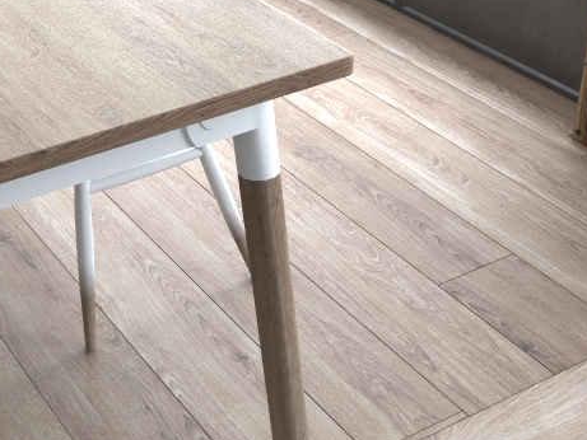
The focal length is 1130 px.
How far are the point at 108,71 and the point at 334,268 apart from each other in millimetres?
1030

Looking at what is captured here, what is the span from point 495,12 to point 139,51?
6.05 feet

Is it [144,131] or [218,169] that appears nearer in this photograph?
[144,131]

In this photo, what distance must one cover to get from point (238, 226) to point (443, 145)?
751 mm

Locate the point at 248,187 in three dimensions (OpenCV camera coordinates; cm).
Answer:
(-6, -4, 152)

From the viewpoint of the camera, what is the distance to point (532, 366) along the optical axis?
207cm

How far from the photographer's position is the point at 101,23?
1.50 metres

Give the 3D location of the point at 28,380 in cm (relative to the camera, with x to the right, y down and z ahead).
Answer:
(-48, 29, 202)

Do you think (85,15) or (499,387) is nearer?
(85,15)

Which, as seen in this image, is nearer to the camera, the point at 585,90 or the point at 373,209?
the point at 373,209

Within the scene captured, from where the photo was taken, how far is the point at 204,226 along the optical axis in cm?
245

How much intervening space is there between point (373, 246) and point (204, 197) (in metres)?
0.42

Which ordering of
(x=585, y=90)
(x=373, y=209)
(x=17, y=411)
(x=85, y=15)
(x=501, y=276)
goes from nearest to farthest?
1. (x=85, y=15)
2. (x=17, y=411)
3. (x=501, y=276)
4. (x=373, y=209)
5. (x=585, y=90)

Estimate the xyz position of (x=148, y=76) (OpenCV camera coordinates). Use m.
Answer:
(-0.18, -0.17, 1.37)

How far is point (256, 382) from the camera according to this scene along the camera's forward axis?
202cm

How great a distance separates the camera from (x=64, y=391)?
78.6 inches

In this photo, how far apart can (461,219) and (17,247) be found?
96 centimetres

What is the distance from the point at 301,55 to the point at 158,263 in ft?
3.29

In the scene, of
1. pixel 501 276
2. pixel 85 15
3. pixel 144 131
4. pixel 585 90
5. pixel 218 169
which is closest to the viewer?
pixel 144 131

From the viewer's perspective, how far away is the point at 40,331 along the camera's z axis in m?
2.14

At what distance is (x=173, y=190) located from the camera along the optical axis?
2574 mm

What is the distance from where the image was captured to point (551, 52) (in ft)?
9.70

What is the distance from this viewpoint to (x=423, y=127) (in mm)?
2825
